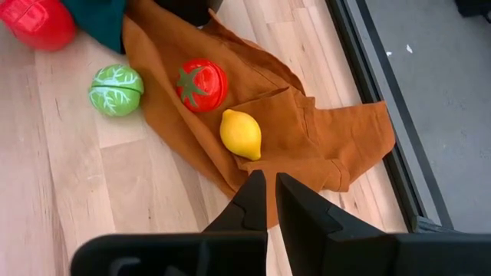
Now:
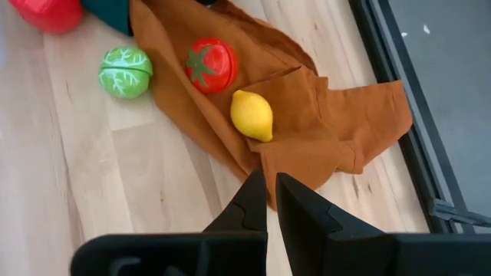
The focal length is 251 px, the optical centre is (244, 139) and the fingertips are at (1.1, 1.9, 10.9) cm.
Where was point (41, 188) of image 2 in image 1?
[24, 205]
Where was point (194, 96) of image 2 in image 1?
[184, 114]
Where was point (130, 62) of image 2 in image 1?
[122, 81]
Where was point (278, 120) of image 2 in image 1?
[266, 139]
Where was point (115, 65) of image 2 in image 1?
[106, 84]
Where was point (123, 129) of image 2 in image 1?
[112, 146]
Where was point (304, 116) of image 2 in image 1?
[291, 134]
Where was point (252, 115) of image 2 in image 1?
[241, 133]
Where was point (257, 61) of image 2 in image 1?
[246, 81]
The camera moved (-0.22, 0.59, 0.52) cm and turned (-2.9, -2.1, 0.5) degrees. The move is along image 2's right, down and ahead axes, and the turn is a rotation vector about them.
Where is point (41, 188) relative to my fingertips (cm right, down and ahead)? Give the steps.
In image 1: (24, 205)
Lens distortion: small
With the camera's turn undone = (24, 205) rotated by (2.9, 2.1, -0.5) degrees = (43, 192)
Shift in y = 192 - 188 = 4 px, too small to triangulate
Depth ~ 24.3 cm
Right of the camera ~ -20.0 cm
Down from the camera ~ 4.8 cm
From the fingertips = (right, down, depth) - fingertips = (-20.0, 4.8, 24.3) - (1.1, 1.9, 10.9) = (-21.1, 2.9, 13.4) cm
Between the fingers? no
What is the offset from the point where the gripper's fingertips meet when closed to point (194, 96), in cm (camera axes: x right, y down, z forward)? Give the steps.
In image 1: (184, 114)
Lens distortion: small
With the camera's turn undone = (184, 114) rotated by (2.9, 2.1, -0.5) degrees = (193, 102)
Shift in y = 102 - 96 = 6 px, too small to triangulate
Depth ~ 25.2 cm
Right of the camera = (x - centre x) * depth / focal length = (194 - 244) * 25.2 / 251 = -5.0 cm
Down from the camera = (y - centre y) * depth / focal length = (96 - 139) * 25.2 / 251 = -4.3 cm
From the fingertips = (right, down, depth) - fingertips = (-5.0, -4.3, 25.2) - (1.1, 1.9, 10.9) = (-6.1, -6.2, 14.3) cm
Between the fingers? no
